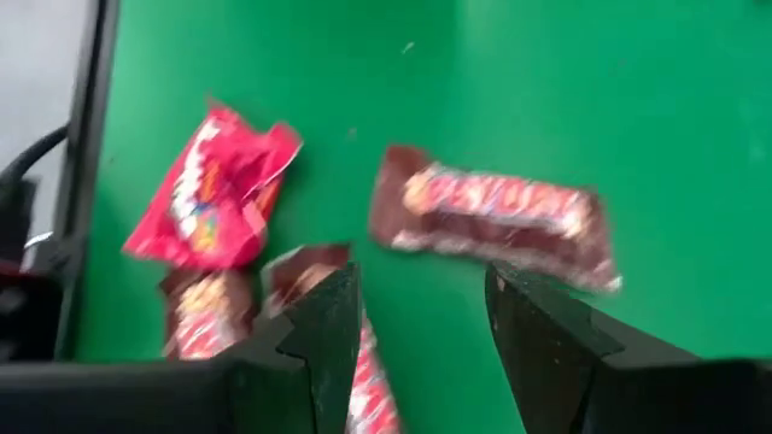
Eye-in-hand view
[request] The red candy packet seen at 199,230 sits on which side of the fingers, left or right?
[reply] Left.
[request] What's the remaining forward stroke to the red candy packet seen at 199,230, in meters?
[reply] 0.048 meters.
